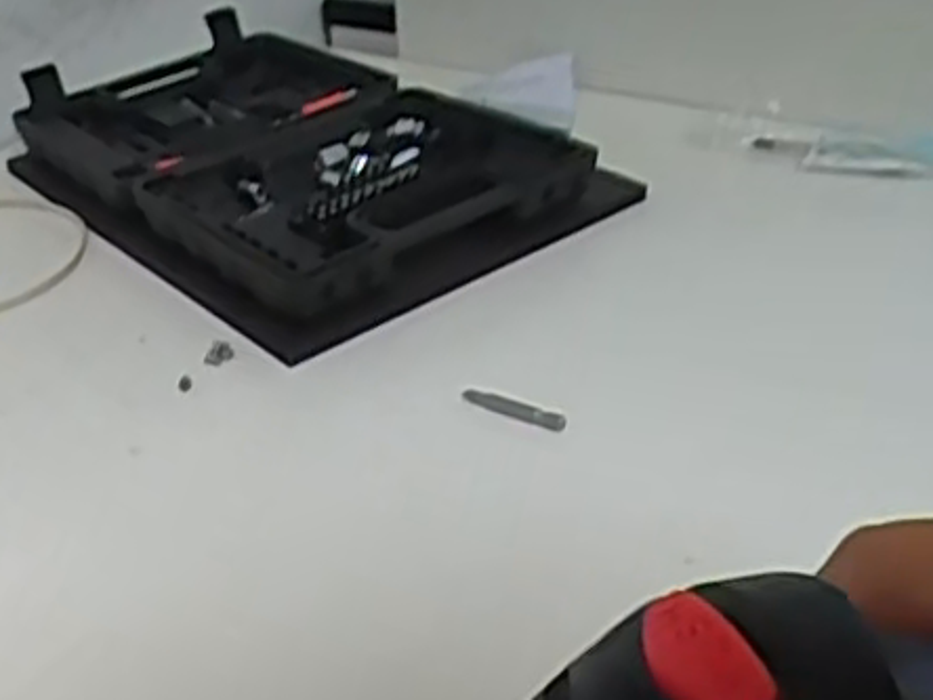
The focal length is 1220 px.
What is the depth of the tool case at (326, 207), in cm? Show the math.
Edges: (10, 164), (645, 191)
Real span ≈ 40.7 cm
Span in the image = √((645 − 10)² + (191 − 164)²) = 636 px
Distance from the camera = focal length × real span ÷ span in the image = 1220 × 40.7 ÷ 636 = 78.1 cm
